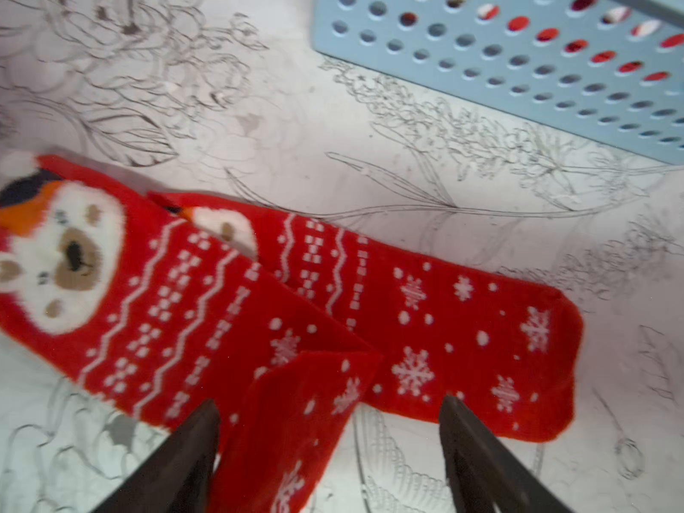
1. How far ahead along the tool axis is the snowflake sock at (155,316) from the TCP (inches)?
1.5
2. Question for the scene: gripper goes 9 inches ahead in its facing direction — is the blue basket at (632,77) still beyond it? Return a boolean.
false
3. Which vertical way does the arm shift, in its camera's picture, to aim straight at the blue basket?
up
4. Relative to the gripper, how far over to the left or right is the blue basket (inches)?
right: 5.7
